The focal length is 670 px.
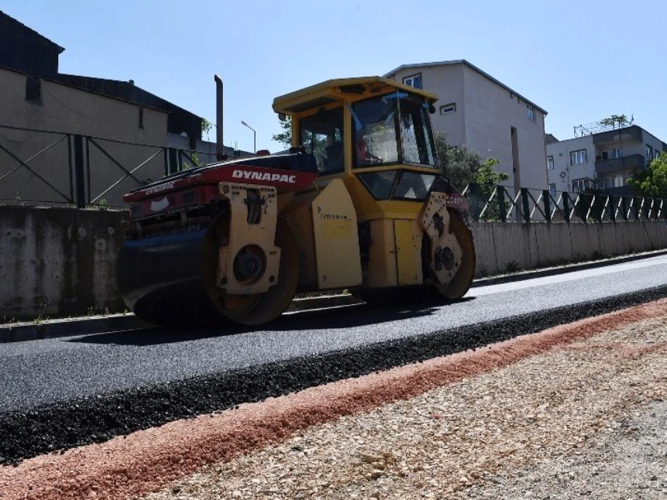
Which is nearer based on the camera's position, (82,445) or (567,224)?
(82,445)

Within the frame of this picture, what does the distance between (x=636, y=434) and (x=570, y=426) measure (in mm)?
250

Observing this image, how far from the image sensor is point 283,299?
6.45 m

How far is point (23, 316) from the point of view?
7.71 meters

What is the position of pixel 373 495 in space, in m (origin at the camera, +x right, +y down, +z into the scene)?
(0.12, 0.77, 2.12)

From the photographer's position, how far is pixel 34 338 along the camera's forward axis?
6839mm

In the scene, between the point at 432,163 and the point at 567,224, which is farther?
the point at 567,224

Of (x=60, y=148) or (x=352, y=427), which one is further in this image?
(x=60, y=148)

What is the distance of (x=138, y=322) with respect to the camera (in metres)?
7.49

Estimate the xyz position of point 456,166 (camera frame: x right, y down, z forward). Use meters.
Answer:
(5.27, -3.56, 28.50)

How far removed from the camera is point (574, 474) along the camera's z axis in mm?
2170

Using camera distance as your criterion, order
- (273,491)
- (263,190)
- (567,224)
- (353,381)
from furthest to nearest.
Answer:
1. (567,224)
2. (263,190)
3. (353,381)
4. (273,491)

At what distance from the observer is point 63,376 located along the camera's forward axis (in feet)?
13.0

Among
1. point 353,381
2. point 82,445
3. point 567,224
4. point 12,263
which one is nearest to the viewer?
point 82,445

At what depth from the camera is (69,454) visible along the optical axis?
260 centimetres

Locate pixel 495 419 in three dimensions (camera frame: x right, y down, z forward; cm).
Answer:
(68, 71, 280)

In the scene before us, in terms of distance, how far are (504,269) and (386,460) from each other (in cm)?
1384

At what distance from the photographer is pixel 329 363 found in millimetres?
4043

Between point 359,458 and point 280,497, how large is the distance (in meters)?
0.38

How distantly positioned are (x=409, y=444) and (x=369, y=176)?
5124mm

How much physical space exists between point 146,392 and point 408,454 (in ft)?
4.90

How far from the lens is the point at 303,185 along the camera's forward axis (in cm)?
674

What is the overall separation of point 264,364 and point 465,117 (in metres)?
30.5
